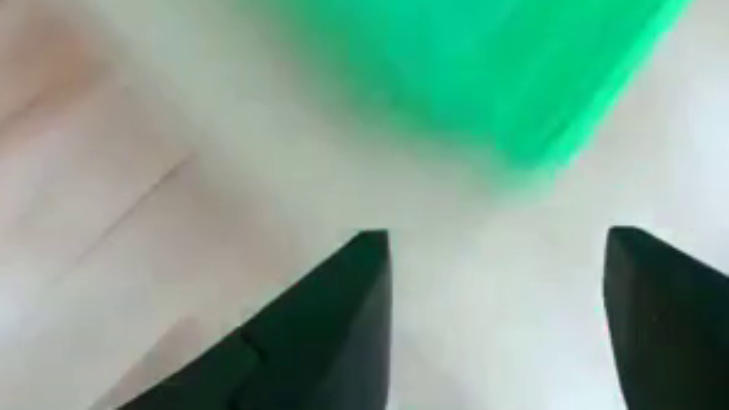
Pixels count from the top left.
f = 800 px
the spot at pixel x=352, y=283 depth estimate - 3.5 inches.
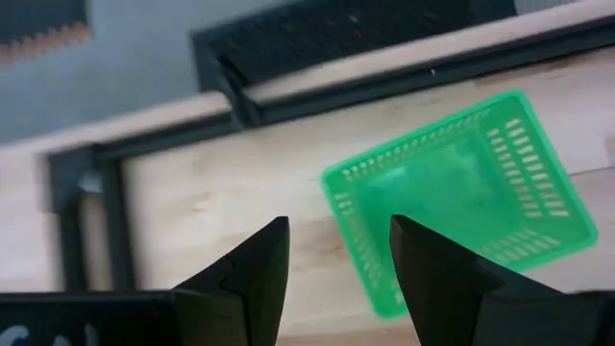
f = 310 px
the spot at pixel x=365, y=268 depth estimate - 8.9 inches.
